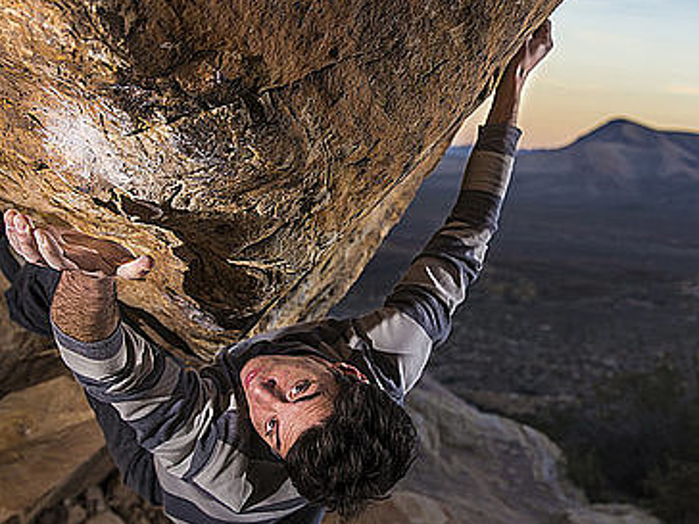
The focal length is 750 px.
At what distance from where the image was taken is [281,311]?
2.77 meters

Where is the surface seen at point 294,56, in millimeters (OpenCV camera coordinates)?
(-118, -446, 1618)

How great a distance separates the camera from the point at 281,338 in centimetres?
231

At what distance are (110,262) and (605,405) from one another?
10.1m

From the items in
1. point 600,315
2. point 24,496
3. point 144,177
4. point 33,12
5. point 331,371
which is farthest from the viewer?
point 600,315

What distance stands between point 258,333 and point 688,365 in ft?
47.3

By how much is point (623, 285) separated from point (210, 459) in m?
27.0

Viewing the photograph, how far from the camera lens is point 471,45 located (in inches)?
77.3

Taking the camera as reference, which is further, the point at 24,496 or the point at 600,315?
the point at 600,315

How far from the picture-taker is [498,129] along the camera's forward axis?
103 inches

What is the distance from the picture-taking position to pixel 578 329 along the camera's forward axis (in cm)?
1844

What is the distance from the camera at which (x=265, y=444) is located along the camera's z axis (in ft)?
6.95

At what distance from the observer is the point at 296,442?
196 cm

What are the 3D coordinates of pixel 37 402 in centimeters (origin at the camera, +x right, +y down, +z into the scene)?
(-130, 58, 321)

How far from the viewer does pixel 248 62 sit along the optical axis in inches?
61.5

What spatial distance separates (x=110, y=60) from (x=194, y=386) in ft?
3.04

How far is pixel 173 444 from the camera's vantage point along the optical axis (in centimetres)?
194

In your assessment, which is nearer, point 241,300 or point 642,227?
point 241,300

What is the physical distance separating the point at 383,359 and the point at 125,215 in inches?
35.7

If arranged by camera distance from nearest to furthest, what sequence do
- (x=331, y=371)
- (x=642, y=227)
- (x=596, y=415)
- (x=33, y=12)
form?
(x=33, y=12) → (x=331, y=371) → (x=596, y=415) → (x=642, y=227)

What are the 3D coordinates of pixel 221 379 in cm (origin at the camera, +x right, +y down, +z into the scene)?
(-37, 33, 218)

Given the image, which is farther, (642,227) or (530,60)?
(642,227)

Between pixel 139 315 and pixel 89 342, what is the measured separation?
3.45 ft
